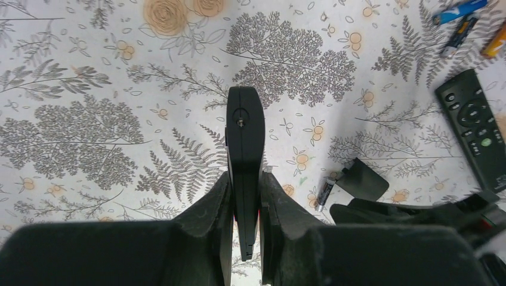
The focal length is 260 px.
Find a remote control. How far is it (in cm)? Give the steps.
Pixel: (244, 131)
Endpoints: (229, 173), (260, 173)
Size in pixels = 260 - 229 = 31 px
Actual size ≈ 1.1 cm
Depth = focal length · actual size / size in pixels = 260 · 1.1 / 31 = 9.2 cm
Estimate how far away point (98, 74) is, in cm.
24.9
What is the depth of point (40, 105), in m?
0.26
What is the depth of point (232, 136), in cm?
8.7
